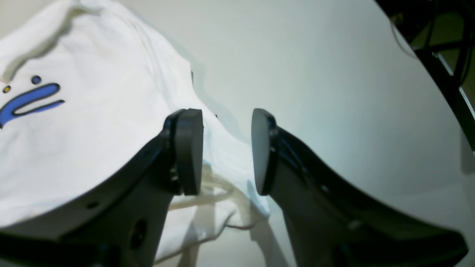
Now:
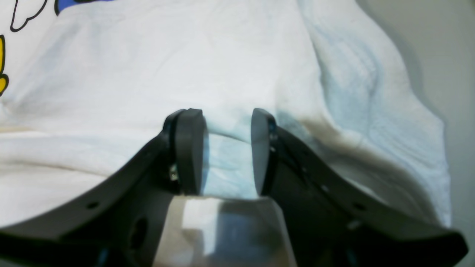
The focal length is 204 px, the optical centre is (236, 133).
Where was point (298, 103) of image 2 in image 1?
hidden
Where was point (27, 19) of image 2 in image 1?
out of view
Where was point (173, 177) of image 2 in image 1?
on the gripper
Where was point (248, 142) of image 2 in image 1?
hidden
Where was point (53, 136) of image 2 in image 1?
out of view
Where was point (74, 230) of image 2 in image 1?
on the gripper
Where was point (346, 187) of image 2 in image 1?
on the gripper
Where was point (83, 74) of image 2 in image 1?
out of view
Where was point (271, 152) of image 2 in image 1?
on the gripper
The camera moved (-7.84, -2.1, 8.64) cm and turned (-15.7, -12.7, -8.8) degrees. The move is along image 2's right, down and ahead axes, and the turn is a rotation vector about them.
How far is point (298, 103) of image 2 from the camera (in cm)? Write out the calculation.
Same point in image 1: hidden, so can't triangulate
Depth by eye: about 12.1 cm
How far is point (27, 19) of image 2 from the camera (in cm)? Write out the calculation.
Same point in image 1: out of view, so can't triangulate
Depth by eye: about 15.0 cm
